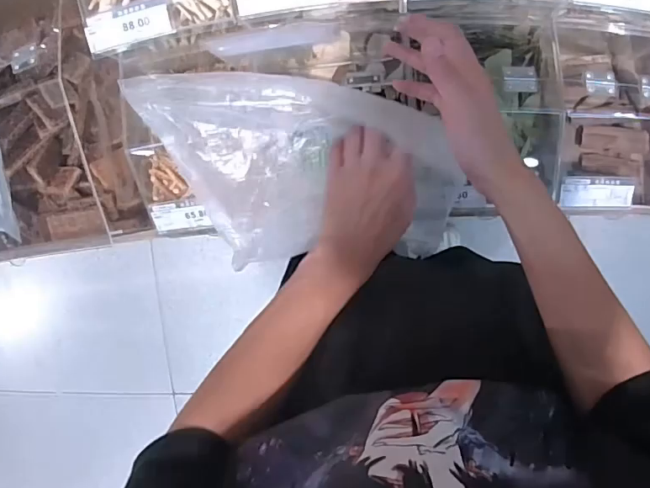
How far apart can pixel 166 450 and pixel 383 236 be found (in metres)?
0.275

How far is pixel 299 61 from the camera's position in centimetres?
62.4

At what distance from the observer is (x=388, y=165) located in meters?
0.477

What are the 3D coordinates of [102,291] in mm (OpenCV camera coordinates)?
(-723, 134, 1581)

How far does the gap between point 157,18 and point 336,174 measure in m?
0.254

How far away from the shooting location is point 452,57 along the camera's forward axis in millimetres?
357

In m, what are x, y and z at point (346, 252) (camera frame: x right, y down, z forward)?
(0.020, 0.007, 0.467)

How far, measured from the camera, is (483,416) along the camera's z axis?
31.5 cm

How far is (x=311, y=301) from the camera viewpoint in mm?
444

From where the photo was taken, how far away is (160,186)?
63.9 centimetres

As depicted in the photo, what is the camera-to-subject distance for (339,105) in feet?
1.628

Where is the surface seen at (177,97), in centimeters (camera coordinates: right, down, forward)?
(-15.4, -16.0, 52.4)

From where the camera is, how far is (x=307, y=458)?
299mm

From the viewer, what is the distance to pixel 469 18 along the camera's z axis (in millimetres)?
546
